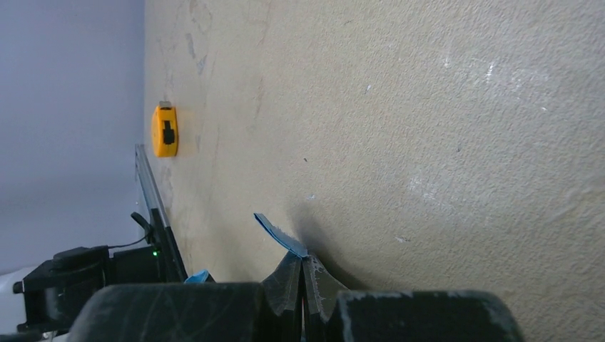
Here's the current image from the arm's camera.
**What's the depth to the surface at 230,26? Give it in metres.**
0.215

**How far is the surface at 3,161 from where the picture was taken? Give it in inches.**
20.8

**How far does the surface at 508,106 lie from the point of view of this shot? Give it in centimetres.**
7.6

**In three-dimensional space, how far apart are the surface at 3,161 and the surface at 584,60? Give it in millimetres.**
744

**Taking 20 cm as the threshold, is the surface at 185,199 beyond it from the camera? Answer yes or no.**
yes

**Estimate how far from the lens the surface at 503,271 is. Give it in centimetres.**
8.0

